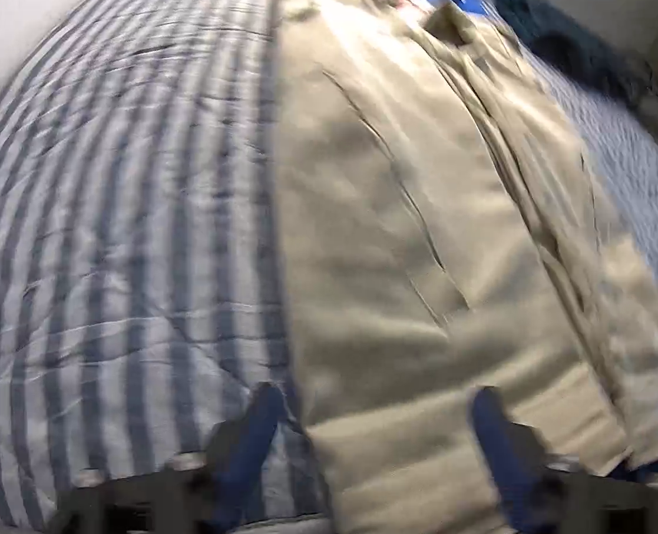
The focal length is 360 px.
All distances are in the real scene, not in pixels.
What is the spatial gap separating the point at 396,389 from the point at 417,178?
0.109 meters

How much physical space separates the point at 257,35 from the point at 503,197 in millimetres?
244

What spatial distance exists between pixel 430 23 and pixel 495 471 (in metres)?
0.380

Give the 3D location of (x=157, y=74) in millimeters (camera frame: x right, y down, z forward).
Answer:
(-128, -140, 213)

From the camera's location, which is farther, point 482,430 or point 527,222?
point 527,222

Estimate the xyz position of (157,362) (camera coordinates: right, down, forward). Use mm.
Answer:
(-72, 38, 134)

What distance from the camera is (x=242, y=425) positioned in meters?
0.087

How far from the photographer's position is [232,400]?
13.4 cm

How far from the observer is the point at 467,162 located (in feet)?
0.675

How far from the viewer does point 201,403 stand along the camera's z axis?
0.429 ft

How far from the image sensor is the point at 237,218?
0.572ft

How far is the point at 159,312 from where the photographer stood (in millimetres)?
144

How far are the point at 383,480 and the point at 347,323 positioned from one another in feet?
0.205

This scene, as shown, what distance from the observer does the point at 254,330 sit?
150 millimetres

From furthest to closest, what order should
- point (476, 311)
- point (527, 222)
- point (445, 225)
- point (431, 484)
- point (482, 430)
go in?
1. point (527, 222)
2. point (445, 225)
3. point (476, 311)
4. point (431, 484)
5. point (482, 430)

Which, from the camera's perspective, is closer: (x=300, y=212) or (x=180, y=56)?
(x=300, y=212)

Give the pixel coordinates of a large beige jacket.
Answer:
(419,255)

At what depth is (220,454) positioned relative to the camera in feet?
0.244
